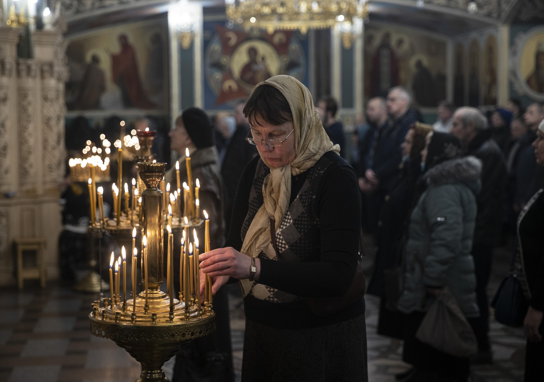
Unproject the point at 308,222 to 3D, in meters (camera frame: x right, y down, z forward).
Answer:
(0.11, 0.10, 1.91)

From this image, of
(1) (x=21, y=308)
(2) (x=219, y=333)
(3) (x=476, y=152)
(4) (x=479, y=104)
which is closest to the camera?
(2) (x=219, y=333)

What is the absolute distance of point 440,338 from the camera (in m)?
3.40

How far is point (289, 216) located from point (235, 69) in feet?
43.3

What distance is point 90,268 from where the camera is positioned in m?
6.85

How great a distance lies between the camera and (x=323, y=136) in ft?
6.52

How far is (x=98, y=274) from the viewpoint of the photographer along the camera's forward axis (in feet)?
22.7

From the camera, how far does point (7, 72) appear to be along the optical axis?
677 cm

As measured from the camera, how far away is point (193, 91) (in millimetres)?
14062

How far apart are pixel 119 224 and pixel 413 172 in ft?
6.61

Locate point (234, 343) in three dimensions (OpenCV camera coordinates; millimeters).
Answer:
(-291, 1176, 4832)

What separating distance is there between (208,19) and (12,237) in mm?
8881

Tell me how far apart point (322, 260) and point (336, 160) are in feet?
1.05

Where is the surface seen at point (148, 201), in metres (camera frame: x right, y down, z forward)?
(-0.35, 0.03, 1.79)

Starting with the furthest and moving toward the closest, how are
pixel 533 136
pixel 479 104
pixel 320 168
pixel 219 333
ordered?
1. pixel 479 104
2. pixel 533 136
3. pixel 219 333
4. pixel 320 168

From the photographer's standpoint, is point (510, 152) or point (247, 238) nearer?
point (247, 238)

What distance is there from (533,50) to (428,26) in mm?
3155

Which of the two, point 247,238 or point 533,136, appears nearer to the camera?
point 247,238

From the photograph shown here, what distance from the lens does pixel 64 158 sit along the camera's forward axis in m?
7.59

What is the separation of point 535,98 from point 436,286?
10796mm

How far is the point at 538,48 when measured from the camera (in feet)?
42.2

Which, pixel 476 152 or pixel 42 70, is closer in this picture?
pixel 476 152

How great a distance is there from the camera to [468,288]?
139 inches
